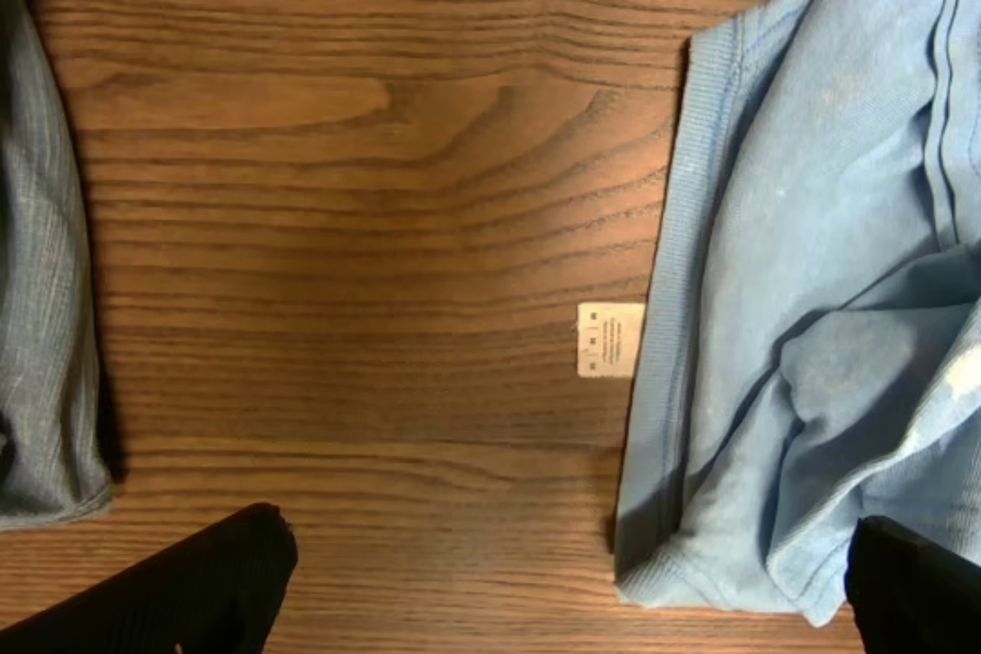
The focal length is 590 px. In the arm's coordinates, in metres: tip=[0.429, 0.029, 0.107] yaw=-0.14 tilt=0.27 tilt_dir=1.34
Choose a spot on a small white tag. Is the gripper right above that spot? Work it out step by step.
Small white tag: at (607, 320)
Where the gripper would land: (559, 365)
Error right in the picture ≈ 0.017 m
Error up in the picture ≈ 0.017 m
Picture right, in the arm's axes = (cos(yaw), sin(yaw)) = (cos(-0.14), sin(-0.14)) = (0.990, -0.140)
Picture up, in the arm's axes = (-sin(yaw), cos(yaw)) = (0.140, 0.990)
Move = error right × picture right + error up × picture up = 0.017 × (0.990, -0.140) + 0.017 × (0.140, 0.990) = (0.019, 0.014) m
New position = tip + move = (0.429, 0.029) + (0.019, 0.014) = (0.448, 0.043) m
Distance to move = √(0.019² + 0.014²) = 0.024 m
Lined up (within 0.02 m)? 0.024 ≥ 0.02, so no
